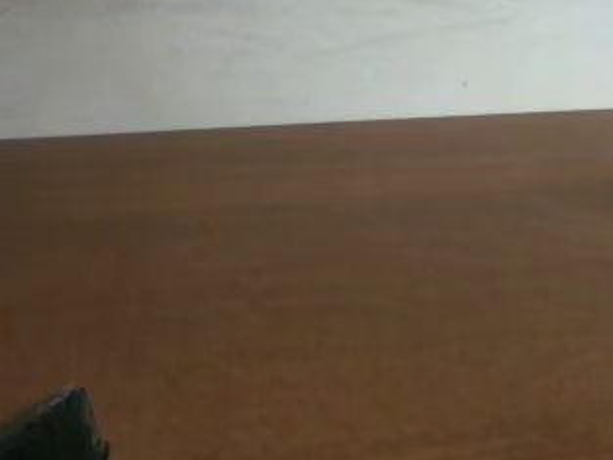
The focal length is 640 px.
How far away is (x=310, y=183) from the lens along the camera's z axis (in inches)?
20.70

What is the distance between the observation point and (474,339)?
0.35m

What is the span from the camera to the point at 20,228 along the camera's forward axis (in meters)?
0.50

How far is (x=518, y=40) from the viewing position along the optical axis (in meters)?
0.58

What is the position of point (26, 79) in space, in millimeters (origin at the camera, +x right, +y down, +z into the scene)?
(-251, -138, 617)

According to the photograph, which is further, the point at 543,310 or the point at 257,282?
the point at 257,282

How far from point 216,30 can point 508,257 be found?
1.112 feet

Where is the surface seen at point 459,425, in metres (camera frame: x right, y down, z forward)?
(0.075, 0.095, 0.306)

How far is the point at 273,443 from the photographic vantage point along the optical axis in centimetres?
31.2

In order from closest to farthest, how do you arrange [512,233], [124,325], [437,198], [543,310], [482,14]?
[543,310]
[124,325]
[512,233]
[437,198]
[482,14]

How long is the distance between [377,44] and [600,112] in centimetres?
23.8

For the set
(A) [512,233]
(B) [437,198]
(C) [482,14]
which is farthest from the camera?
(C) [482,14]

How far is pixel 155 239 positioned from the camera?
1.555ft

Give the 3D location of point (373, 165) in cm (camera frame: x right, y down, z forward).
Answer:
(5.8, -5.6, 54.4)

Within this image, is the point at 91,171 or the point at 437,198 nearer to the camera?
the point at 437,198

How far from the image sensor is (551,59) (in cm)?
58.6

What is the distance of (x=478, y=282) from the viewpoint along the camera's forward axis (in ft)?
1.30

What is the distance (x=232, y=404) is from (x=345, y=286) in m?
0.11

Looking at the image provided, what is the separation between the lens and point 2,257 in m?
0.47

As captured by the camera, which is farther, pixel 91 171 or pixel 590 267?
pixel 91 171

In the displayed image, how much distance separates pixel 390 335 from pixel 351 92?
31.4cm

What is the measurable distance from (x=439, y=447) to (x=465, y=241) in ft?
0.57
